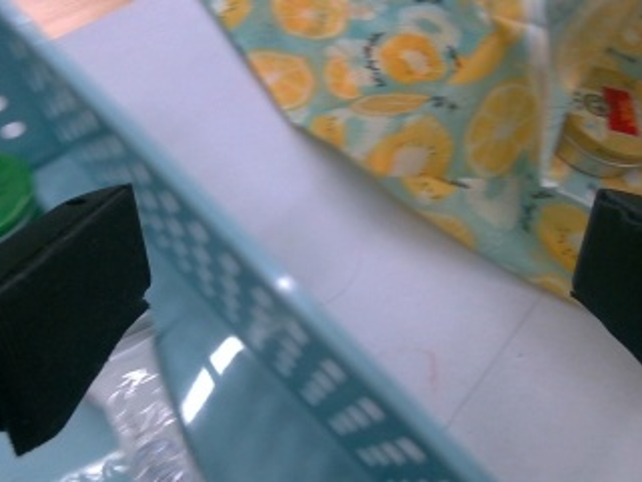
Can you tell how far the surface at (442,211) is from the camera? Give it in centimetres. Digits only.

21.9

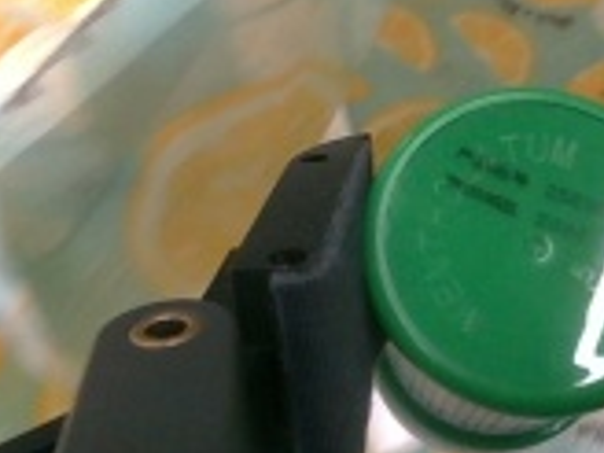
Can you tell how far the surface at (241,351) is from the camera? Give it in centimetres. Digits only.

7.4

